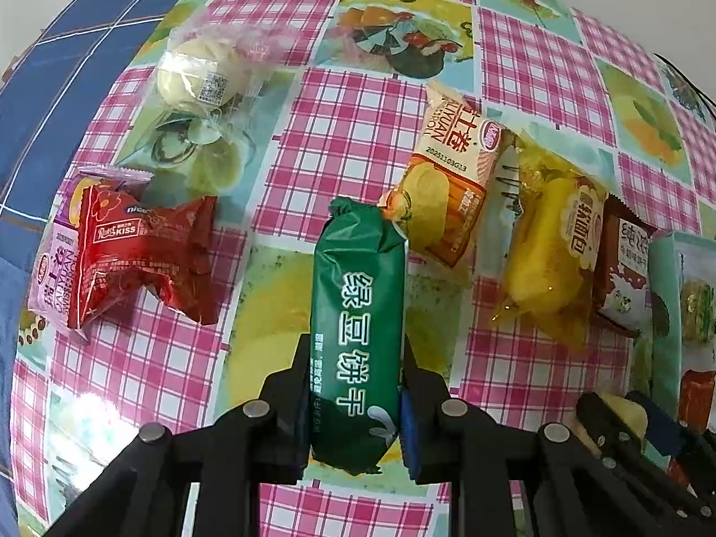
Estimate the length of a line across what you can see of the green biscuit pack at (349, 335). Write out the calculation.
Physical size: about 2.4 cm
Edges: (309, 334), (403, 338)
Apparent size = sqrt((403 - 309)^2 + (338 - 334)^2) = 94 px
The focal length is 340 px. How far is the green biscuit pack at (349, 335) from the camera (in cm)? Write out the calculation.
Distance from the camera = focal length * physical size / apparent size = 340 * 2.4 / 94 = 8.7 cm
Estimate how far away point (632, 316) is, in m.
0.14
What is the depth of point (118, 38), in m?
0.23
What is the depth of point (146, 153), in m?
0.19
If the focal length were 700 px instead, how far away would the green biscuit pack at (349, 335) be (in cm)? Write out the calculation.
Distance from the camera = focal length * physical size / apparent size = 700 * 2.4 / 94 = 17.9 cm
